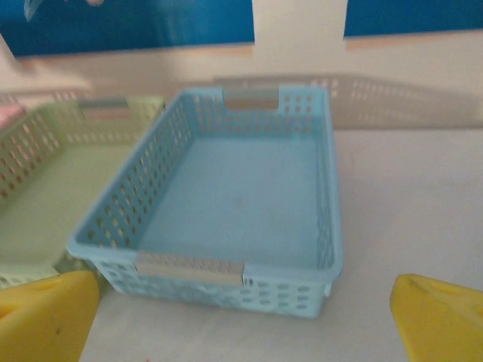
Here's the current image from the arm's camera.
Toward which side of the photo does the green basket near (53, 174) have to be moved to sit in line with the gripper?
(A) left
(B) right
B
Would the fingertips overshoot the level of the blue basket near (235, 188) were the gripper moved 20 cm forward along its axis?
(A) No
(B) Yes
A
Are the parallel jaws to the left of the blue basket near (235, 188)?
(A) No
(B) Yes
A
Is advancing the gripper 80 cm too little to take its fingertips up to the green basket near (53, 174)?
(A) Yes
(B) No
B
